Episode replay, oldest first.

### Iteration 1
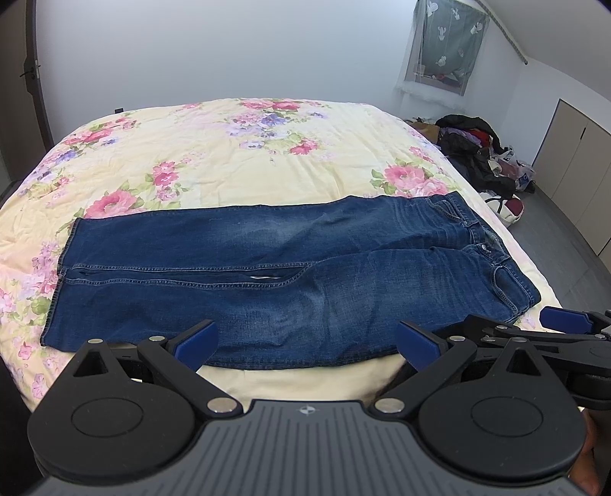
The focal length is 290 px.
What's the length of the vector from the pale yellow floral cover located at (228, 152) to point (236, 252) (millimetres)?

around 421mm

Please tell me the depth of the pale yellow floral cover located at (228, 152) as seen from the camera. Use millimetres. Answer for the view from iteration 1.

around 801mm


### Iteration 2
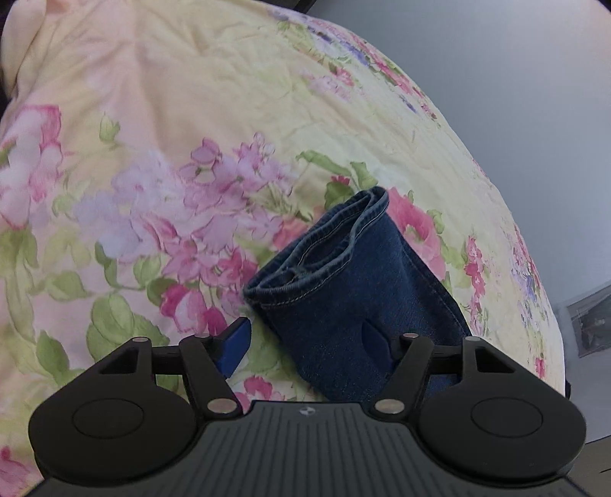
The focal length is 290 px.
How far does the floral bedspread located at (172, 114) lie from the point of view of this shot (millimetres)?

around 192mm

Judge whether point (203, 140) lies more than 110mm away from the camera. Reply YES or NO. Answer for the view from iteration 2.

YES

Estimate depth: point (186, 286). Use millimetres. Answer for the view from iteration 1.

around 462mm


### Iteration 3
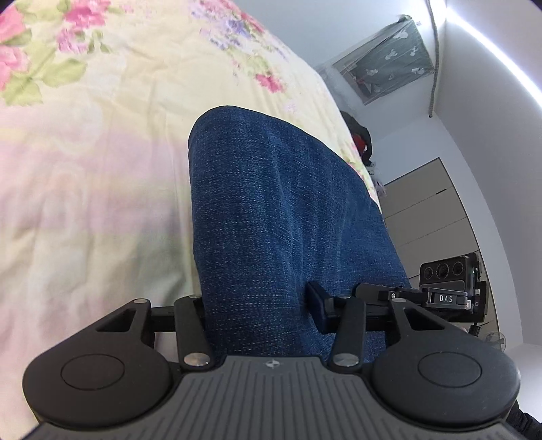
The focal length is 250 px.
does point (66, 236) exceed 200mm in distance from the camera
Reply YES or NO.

NO

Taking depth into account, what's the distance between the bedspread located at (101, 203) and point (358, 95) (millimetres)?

around 3116mm


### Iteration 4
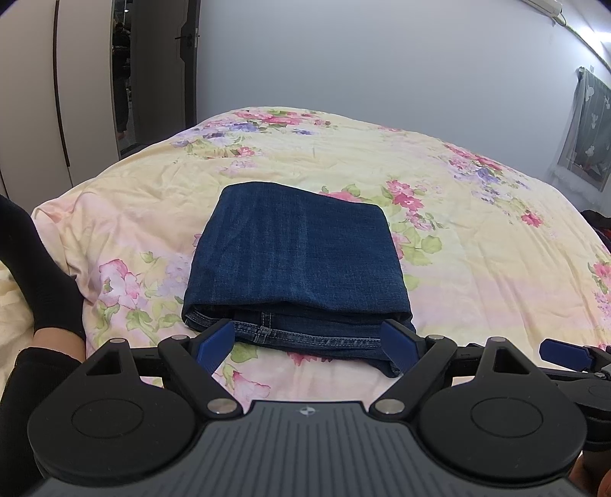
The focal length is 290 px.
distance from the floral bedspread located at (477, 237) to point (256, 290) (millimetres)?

around 463mm

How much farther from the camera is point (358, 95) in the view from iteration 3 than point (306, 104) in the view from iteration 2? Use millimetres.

2287mm

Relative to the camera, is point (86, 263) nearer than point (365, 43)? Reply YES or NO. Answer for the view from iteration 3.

YES

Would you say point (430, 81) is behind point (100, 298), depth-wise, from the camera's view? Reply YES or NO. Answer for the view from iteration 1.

YES

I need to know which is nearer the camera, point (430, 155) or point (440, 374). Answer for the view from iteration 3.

point (440, 374)

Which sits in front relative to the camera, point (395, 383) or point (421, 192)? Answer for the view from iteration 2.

point (395, 383)

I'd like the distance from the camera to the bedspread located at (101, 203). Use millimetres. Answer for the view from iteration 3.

around 162mm

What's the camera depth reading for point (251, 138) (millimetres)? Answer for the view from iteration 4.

around 749mm

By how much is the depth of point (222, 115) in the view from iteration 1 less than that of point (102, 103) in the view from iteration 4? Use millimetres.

178mm

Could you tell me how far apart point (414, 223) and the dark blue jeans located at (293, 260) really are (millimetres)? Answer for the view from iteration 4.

around 288mm

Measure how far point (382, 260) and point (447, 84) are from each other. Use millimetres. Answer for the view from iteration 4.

around 2137mm

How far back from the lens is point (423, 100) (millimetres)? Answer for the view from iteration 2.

around 777mm

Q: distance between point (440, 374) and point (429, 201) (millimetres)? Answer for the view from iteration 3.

around 3374mm

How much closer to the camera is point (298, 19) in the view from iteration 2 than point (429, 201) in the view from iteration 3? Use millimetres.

2335mm

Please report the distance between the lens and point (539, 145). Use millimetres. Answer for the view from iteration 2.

around 1374mm

